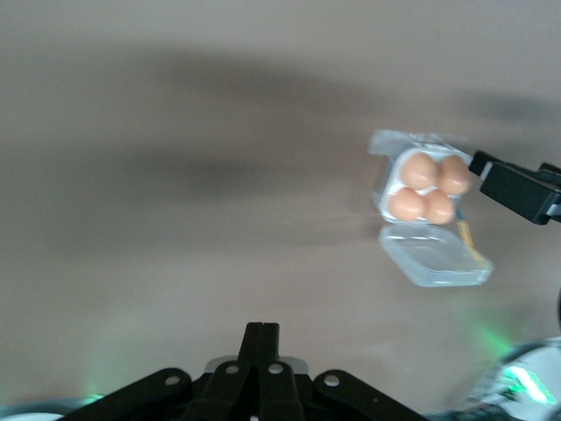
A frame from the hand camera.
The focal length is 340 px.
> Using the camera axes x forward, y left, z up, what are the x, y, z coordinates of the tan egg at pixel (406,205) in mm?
(400, -145, 10)
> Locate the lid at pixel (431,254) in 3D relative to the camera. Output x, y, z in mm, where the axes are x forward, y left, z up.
(417, -183, -50)
